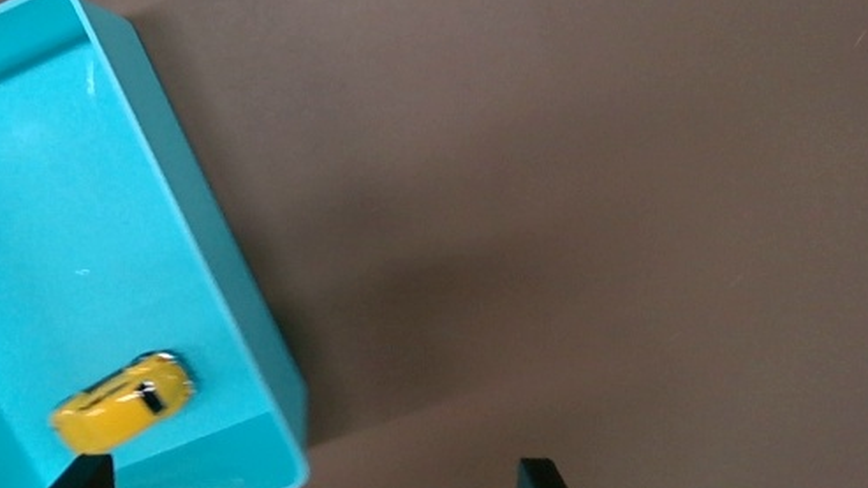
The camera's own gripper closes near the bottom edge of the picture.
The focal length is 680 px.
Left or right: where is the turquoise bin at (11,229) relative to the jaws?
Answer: left
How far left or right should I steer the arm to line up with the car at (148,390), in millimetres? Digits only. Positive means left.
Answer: +137
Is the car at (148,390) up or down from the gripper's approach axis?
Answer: down
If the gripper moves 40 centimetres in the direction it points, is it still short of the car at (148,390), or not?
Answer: No.
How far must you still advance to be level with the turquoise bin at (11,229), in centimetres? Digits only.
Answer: 31.7
